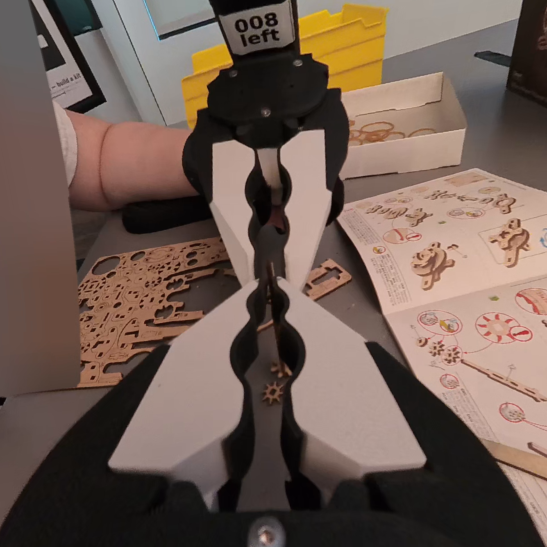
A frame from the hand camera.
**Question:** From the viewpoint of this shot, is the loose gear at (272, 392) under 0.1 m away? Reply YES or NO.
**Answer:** NO.

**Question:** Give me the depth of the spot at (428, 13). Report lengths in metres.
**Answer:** 2.529 m.

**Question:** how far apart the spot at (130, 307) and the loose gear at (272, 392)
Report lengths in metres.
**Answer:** 0.159 m.

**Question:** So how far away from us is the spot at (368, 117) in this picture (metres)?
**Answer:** 0.486 m.

